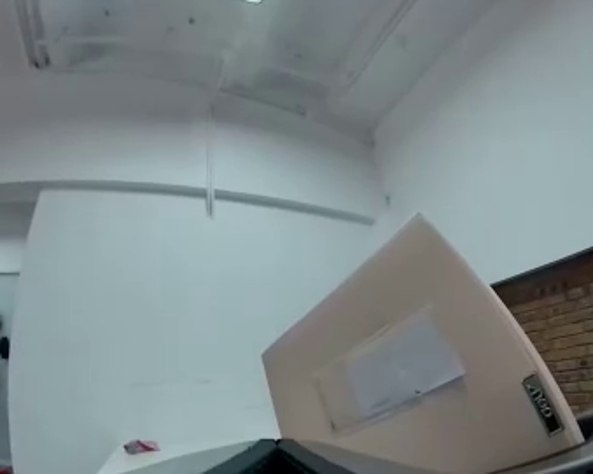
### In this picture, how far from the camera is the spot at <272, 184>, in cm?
About 184.6 centimeters.

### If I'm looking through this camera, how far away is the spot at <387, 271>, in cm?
About 23.0 centimeters.

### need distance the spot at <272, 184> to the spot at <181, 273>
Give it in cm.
About 87.0 centimeters.

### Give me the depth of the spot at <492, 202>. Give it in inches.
About 60.5 inches.

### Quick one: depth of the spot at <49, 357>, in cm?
About 85.5 centimeters.

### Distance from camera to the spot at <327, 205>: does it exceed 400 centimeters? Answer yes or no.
No.

